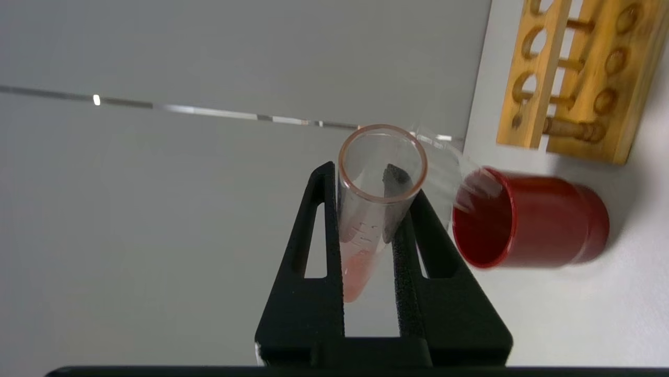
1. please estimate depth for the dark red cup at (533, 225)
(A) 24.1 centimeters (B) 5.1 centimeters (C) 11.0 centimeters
(A)
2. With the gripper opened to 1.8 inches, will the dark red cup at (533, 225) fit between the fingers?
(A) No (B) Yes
(A)
